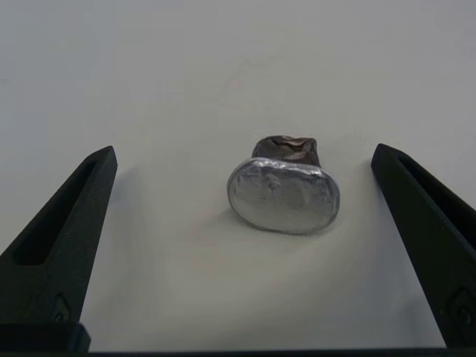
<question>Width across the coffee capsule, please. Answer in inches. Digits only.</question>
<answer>1.3</answer>
